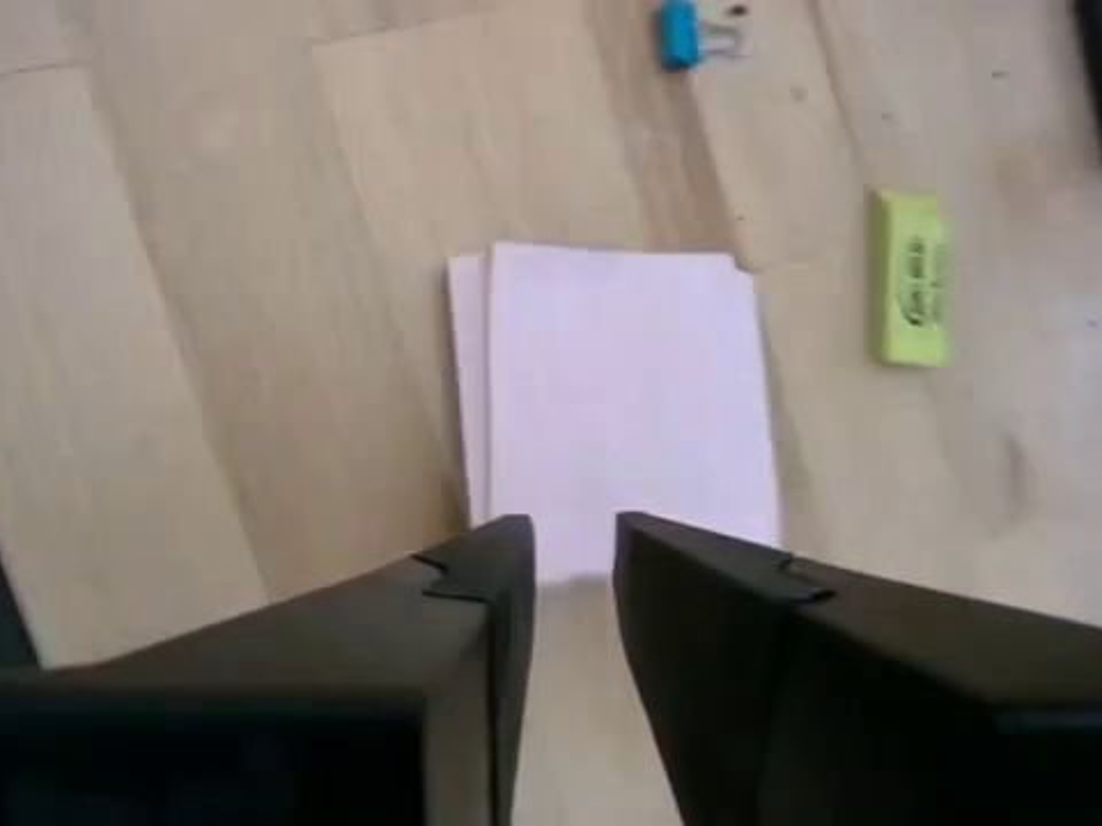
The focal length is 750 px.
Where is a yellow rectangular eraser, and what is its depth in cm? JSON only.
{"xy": [910, 276], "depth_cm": 22.2}
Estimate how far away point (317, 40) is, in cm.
16.9
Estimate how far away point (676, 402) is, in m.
0.190
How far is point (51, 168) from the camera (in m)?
0.151
